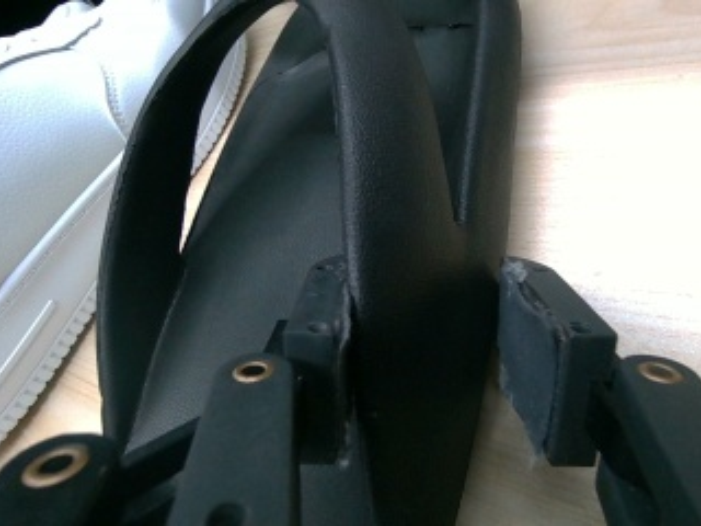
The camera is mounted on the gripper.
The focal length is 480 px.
Please report the distance between the lens and pixel 564,126. I need it in mm.
around 137 mm
closer to camera: pixel 406,316 or pixel 235,211?
pixel 406,316
distance from camera to pixel 410,485, in mm?
around 80 mm
From this vantage point, how far off is pixel 487,25, in mm?
around 123 mm
which is deeper pixel 196,250 or pixel 629,110
pixel 196,250
In three-dimensional space, how far apart are pixel 487,25 and pixel 196,250, in mm?
around 122 mm
